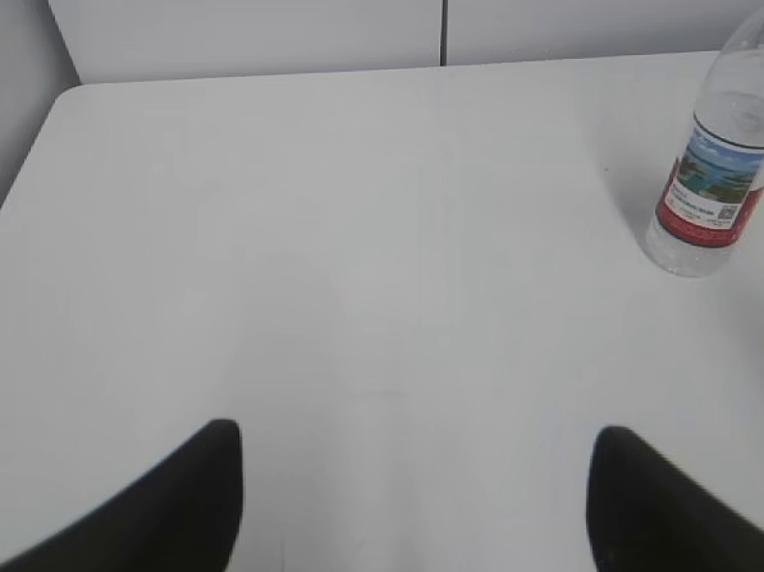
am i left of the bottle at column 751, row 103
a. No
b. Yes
b.
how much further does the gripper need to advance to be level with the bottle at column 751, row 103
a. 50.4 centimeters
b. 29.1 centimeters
b.
